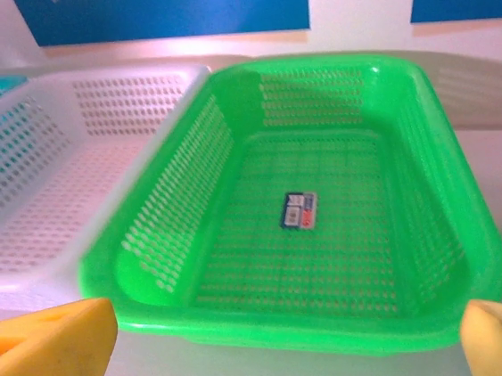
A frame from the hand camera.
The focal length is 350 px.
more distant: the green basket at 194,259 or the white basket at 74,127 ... the white basket
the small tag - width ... 35 millimetres
